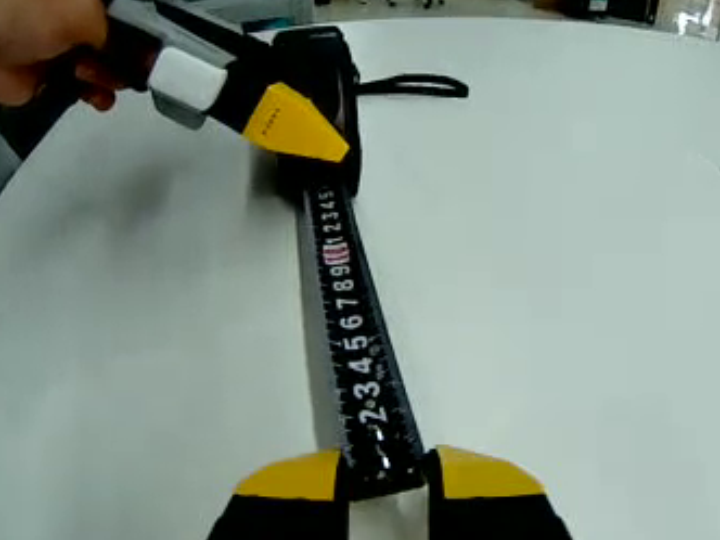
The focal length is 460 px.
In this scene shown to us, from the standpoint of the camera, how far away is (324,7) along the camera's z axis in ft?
12.992

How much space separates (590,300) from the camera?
0.630 feet

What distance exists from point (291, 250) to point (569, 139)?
0.715ft

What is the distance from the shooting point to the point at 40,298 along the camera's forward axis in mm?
206

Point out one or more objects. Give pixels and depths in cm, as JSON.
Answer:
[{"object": "blade", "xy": [341, 313], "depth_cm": 16.7}, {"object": "case", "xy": [319, 87], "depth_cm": 21.5}]

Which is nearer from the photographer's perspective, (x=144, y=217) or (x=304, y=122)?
(x=304, y=122)

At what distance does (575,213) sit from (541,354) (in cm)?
10.5

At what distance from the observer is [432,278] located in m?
0.208

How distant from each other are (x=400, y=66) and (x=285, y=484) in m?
0.412

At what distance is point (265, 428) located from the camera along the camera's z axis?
0.516 ft

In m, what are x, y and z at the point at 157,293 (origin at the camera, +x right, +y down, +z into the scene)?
(-0.098, 0.013, 0.208)

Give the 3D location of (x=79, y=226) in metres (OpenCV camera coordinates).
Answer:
(-0.177, -0.024, 0.249)

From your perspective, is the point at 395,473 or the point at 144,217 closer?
the point at 395,473

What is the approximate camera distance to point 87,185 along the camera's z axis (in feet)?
0.930

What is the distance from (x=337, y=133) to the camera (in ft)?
0.711

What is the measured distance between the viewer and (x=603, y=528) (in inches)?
4.71

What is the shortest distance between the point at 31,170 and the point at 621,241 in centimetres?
43.8

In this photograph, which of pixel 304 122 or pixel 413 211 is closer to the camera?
pixel 304 122
